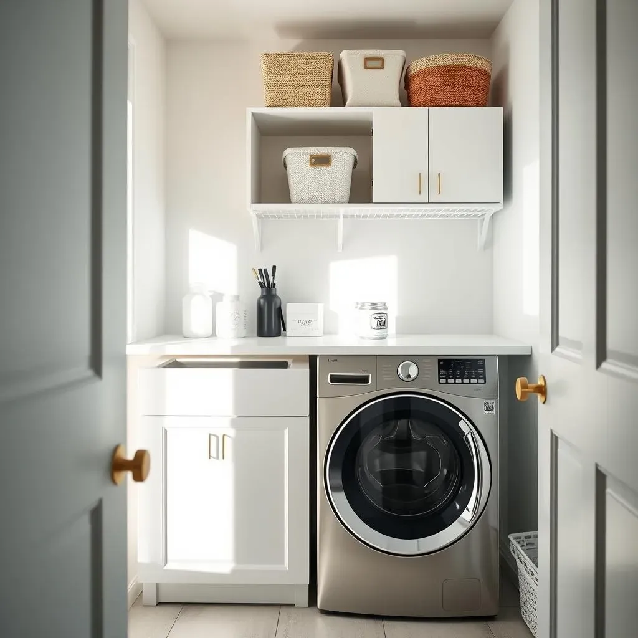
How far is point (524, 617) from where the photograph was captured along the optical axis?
6.26 ft

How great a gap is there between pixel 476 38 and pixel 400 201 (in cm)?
99

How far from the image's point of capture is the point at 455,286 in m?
2.61

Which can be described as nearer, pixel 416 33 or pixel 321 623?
pixel 321 623

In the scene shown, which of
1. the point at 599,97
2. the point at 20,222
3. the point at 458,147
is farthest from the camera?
the point at 458,147

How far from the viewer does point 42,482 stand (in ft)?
1.86

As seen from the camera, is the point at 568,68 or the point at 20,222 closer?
the point at 20,222

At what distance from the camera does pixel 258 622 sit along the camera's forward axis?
6.39ft

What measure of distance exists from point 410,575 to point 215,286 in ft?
5.15

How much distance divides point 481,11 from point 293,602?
2.63 m

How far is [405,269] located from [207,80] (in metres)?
1.36

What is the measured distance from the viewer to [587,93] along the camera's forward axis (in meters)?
0.90

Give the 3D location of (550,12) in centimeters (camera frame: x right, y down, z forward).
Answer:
(48, -63, 107)

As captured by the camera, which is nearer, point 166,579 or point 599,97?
point 599,97

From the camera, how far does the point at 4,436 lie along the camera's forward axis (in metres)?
0.50

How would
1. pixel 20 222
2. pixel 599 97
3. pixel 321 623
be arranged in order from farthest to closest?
1. pixel 321 623
2. pixel 599 97
3. pixel 20 222

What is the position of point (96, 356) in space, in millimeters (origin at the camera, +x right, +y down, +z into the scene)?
(-305, 52, 714)

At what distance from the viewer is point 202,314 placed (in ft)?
7.97

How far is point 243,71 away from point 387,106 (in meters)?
0.79

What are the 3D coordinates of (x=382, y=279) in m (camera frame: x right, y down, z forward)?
(0.32, -0.20, 2.62)

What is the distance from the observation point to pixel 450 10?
2.30 m

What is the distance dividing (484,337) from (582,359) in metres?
1.55

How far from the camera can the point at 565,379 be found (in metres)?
1.01
